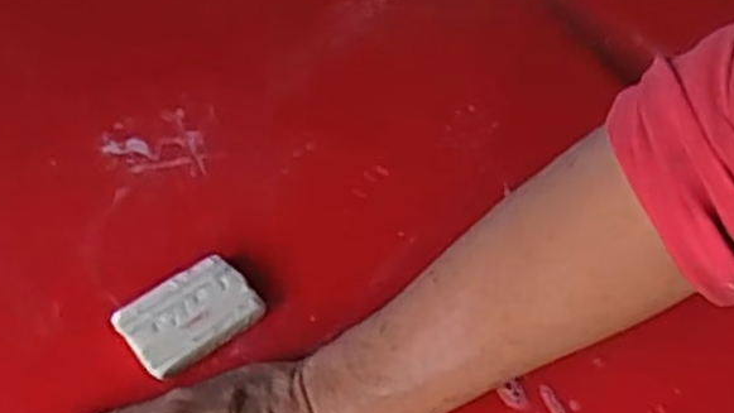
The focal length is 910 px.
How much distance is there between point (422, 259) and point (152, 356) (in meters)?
0.163

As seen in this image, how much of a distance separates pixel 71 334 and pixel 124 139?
0.486 feet

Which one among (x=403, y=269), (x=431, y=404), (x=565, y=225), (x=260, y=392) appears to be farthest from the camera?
(x=403, y=269)

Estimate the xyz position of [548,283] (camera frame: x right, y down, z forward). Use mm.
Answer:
(74, 31, 363)

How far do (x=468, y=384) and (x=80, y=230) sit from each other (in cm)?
27.8

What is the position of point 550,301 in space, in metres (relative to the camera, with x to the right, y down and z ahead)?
(0.074, 0.038, 0.364)

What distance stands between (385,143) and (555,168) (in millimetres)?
255

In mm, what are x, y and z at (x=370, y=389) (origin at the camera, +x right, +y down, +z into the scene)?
(2, 84, 421)

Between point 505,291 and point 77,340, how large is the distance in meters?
0.263

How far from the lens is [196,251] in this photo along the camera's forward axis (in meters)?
0.550

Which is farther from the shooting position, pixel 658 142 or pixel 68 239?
pixel 68 239

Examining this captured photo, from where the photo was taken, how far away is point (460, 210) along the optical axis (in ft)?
1.878

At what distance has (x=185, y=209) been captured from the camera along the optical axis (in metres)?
0.574

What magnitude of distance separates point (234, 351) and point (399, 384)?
13.6cm

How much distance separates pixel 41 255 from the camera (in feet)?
1.836

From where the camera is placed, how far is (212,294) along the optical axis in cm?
52.0

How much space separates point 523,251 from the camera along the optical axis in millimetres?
371

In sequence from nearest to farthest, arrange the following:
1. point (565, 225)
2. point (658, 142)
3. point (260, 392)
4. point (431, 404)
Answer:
point (658, 142), point (565, 225), point (431, 404), point (260, 392)

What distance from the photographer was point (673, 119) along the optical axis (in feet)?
1.018

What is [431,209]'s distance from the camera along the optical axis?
22.53 inches

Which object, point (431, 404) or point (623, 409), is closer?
point (431, 404)

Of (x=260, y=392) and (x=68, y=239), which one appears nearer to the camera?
(x=260, y=392)

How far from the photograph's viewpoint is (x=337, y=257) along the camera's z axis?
0.546 meters
